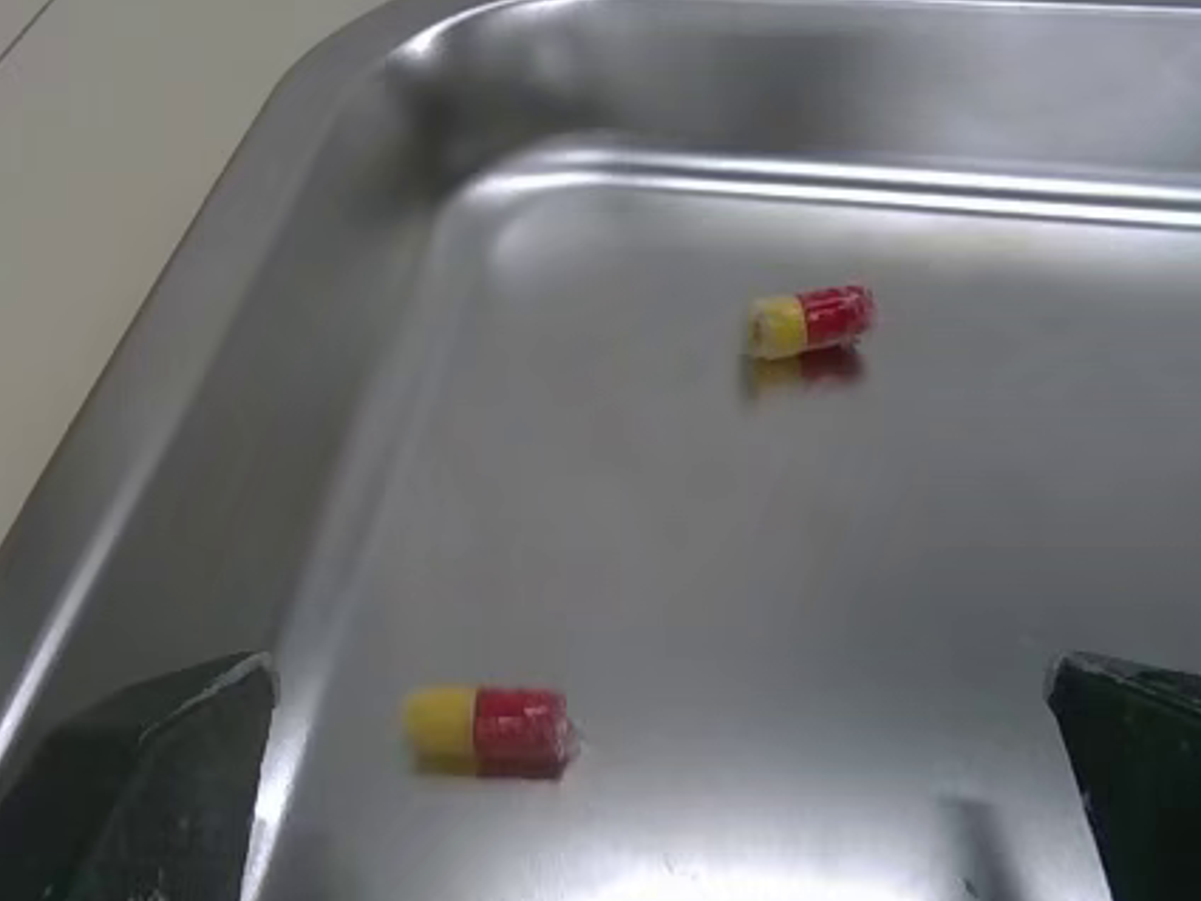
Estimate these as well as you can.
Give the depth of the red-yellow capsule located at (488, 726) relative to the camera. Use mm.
122
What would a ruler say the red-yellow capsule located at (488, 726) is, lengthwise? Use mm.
19
